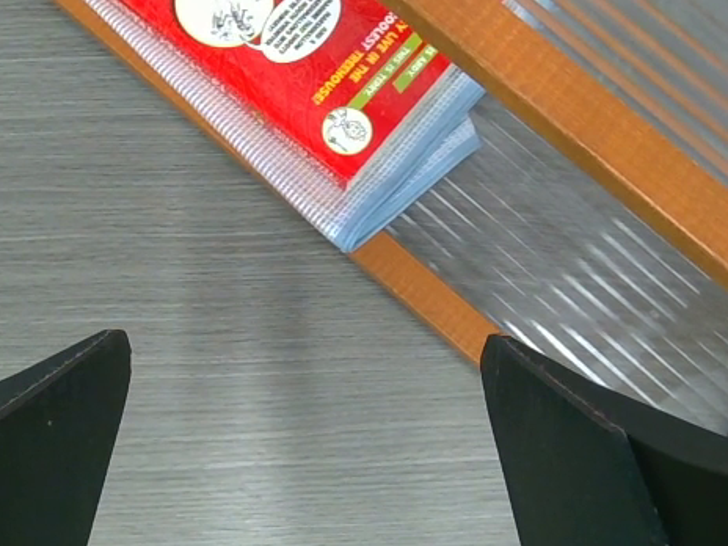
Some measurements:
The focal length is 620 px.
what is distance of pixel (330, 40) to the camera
It's 28.8 centimeters away.
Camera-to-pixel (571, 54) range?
Its depth is about 32.8 centimeters.
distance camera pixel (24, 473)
Depth: 9.3 centimeters.
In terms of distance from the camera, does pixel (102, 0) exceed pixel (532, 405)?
Yes
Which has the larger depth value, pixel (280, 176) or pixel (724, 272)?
Pixel (280, 176), I'd say.
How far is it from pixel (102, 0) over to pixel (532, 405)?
Just about 28.4 centimeters.
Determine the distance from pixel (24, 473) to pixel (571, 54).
32.0 centimeters or so.
